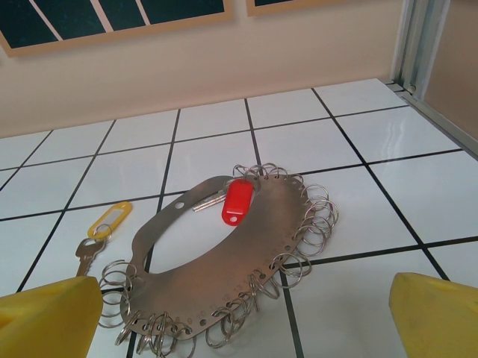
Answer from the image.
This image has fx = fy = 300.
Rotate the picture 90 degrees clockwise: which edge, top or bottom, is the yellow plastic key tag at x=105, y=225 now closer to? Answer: top
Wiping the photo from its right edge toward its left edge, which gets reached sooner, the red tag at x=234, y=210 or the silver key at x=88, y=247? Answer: the red tag
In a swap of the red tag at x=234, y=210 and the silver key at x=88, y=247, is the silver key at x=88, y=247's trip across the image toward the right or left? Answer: right
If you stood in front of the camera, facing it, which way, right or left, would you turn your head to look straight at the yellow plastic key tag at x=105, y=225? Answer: right
